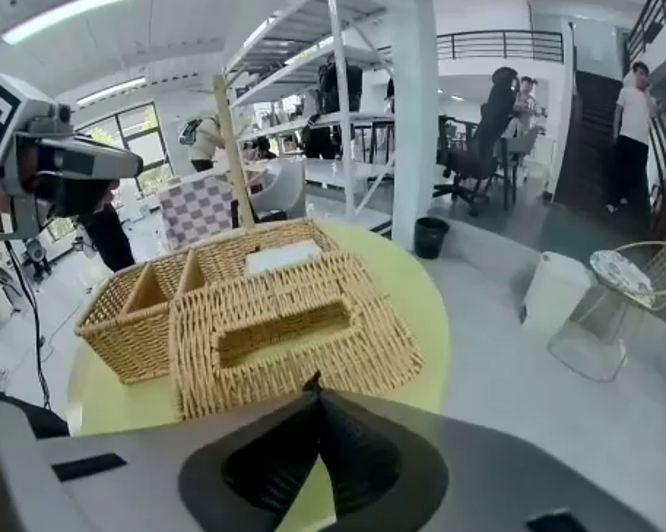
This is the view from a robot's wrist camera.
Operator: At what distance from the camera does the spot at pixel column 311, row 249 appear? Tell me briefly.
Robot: The depth is 0.294m.
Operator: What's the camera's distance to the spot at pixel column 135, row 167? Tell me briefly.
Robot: About 0.163m.
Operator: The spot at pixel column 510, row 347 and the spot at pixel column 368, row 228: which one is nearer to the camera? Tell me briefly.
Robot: It looks like the spot at pixel column 510, row 347 is nearer.
